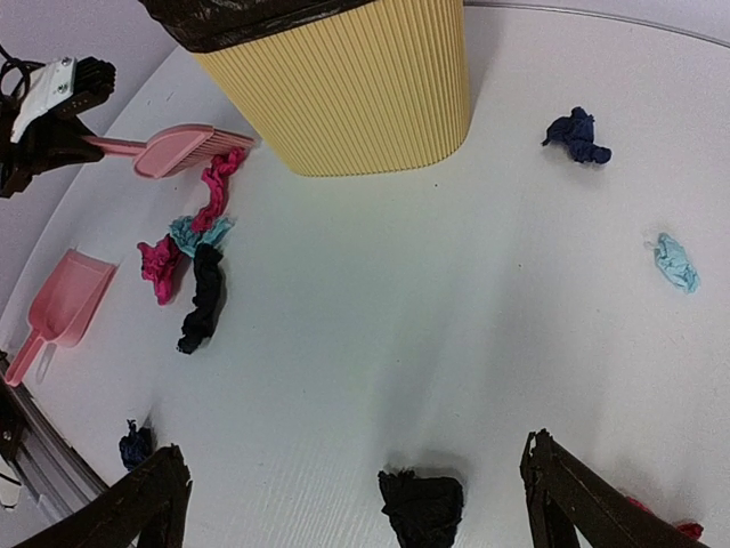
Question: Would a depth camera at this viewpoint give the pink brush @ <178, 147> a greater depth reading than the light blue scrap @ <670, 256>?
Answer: yes

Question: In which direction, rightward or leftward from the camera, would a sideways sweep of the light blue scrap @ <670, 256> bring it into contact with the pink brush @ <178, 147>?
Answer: leftward

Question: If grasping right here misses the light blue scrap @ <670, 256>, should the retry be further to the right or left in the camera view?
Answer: right

